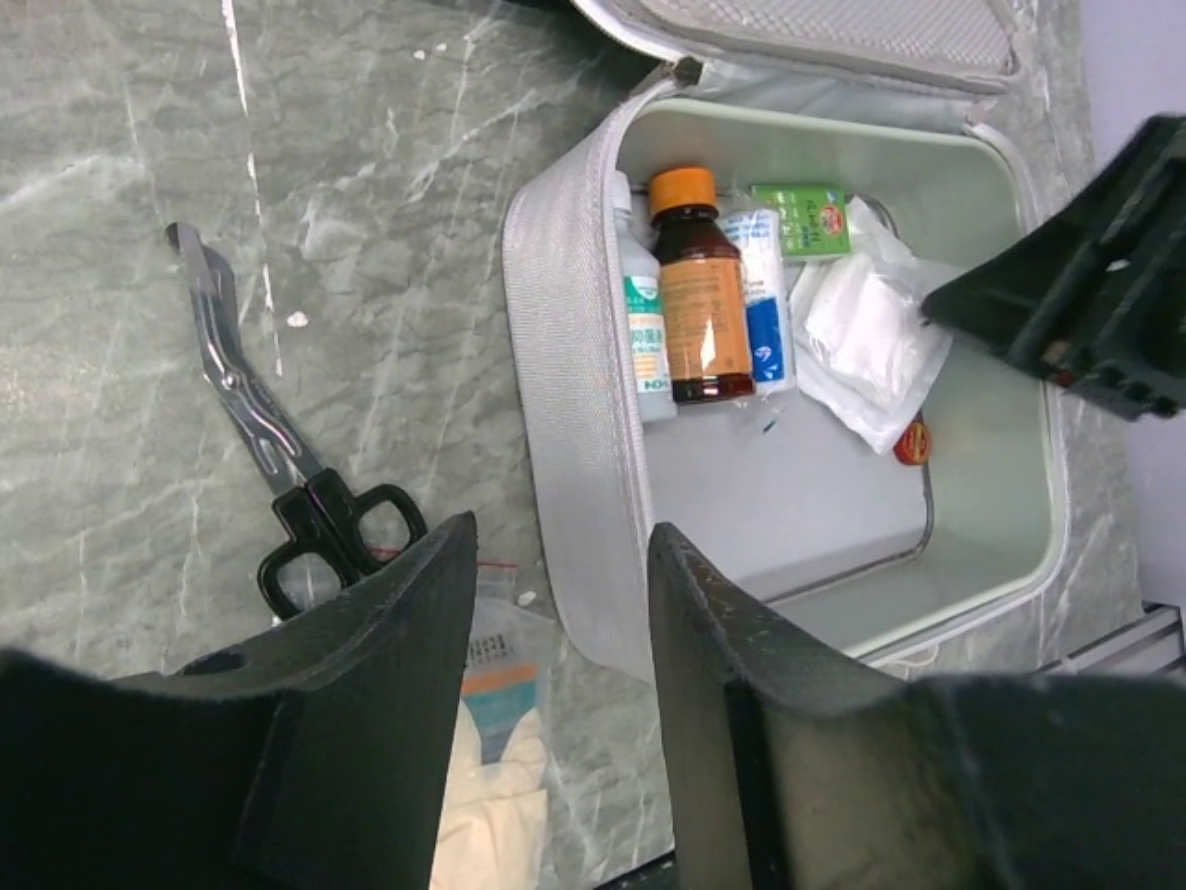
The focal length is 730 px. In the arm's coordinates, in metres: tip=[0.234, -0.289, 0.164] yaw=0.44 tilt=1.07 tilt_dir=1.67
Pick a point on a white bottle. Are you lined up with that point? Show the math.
White bottle: pixel (640, 267)
Going straight down, the gripper lands at: (371, 524)
Error right in the image ≈ 0.082 m
Error up in the image ≈ 0.099 m
Image right, in the arm's axes = (cos(yaw), sin(yaw)) = (cos(0.44), sin(0.44)) = (0.905, 0.426)
Image up, in the arm's axes = (-sin(yaw), cos(yaw)) = (-0.426, 0.905)
Move = error right × image right + error up × image up = 0.082 × (0.905, 0.426) + 0.099 × (-0.426, 0.905) = (0.032, 0.125) m
Target = tip + move = (0.234, -0.289) + (0.032, 0.125) = (0.266, -0.164) m
Length of the move = √(0.032² + 0.125²) = 0.129 m
Lined up (within 0.02 m)? 0.129 ≥ 0.02, so no
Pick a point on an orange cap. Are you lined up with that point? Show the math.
Orange cap: pixel (681, 186)
Going straight down, the gripper lands at: (371, 524)
Error right in the image ≈ 0.111 m
Error up in the image ≈ 0.144 m
Image right, in the arm's axes = (cos(yaw), sin(yaw)) = (cos(0.44), sin(0.44)) = (0.905, 0.426)
Image up, in the arm's axes = (-sin(yaw), cos(yaw)) = (-0.426, 0.905)
Move = error right × image right + error up × image up = 0.111 × (0.905, 0.426) + 0.144 × (-0.426, 0.905) = (0.039, 0.178) m
Target = tip + move = (0.234, -0.289) + (0.039, 0.178) = (0.273, -0.111) m
Length of the move = √(0.039² + 0.178²) = 0.182 m
Lined up (within 0.02 m)? 0.182 ≥ 0.02, so no
